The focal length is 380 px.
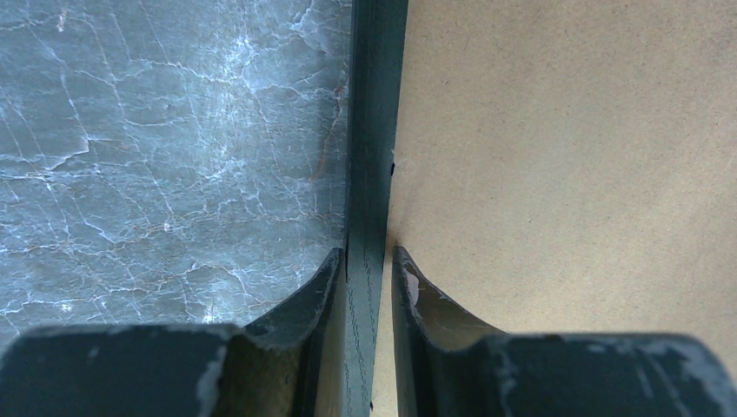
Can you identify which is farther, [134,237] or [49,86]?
[134,237]

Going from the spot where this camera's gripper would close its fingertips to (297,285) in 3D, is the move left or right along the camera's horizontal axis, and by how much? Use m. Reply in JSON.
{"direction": "left", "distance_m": 0.031}

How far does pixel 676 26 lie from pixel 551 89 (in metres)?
0.041

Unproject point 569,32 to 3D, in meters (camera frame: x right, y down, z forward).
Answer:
(0.060, -0.055, 0.115)

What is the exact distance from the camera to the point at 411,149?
0.130 metres

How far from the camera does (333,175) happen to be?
0.464 feet

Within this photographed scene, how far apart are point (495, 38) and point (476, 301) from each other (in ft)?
0.348

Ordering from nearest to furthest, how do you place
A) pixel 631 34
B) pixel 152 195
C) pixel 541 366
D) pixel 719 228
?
pixel 541 366 → pixel 631 34 → pixel 152 195 → pixel 719 228

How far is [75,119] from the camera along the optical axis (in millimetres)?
122

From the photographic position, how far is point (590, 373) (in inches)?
1.22

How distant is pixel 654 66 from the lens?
120 millimetres

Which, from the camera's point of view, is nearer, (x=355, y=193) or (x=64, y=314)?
(x=355, y=193)

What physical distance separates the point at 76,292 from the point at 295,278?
0.294 ft

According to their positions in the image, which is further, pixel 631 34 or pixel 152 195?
pixel 152 195

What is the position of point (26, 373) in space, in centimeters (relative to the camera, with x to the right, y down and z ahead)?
(-3.0, 1.4, 3.2)

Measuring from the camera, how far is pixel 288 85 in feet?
0.408

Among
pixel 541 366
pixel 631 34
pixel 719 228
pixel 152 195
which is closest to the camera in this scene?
pixel 541 366

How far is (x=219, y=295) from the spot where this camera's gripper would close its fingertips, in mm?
69

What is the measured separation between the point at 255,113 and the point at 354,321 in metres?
0.083

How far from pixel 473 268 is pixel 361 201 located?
2.28 inches

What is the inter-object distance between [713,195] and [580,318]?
2.90 inches

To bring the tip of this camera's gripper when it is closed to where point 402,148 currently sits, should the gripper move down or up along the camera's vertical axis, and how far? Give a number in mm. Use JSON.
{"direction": "up", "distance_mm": 39}

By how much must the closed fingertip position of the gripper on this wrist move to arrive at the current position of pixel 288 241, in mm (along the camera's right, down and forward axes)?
(-33, -5, 3)

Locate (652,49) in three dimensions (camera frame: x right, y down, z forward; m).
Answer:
(0.088, -0.051, 0.118)

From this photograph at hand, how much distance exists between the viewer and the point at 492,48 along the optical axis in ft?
0.383

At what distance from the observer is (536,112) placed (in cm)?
12.6

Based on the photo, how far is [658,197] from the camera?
5.74 inches
